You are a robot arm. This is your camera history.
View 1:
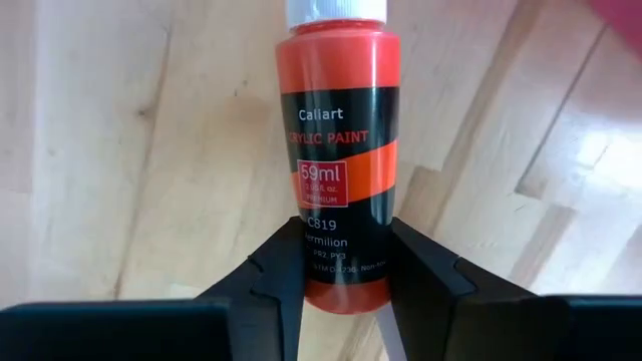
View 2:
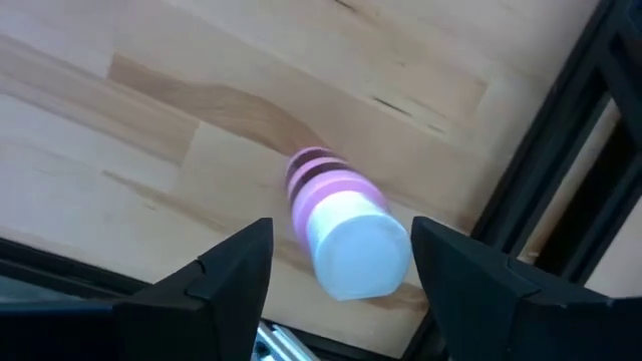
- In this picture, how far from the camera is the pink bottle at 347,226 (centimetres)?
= 8.5
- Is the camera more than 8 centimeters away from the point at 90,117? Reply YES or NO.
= YES.
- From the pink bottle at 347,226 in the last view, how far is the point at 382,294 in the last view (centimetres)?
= 2.3
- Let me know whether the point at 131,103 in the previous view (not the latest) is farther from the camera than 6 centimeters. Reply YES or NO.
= YES.
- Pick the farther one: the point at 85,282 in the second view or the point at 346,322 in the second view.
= point at 346,322 in the second view
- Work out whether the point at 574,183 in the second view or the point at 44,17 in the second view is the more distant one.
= point at 574,183 in the second view
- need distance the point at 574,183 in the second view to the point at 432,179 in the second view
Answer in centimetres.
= 8.8
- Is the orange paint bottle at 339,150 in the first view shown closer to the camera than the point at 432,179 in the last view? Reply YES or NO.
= YES.
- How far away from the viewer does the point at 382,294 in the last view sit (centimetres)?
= 9.0
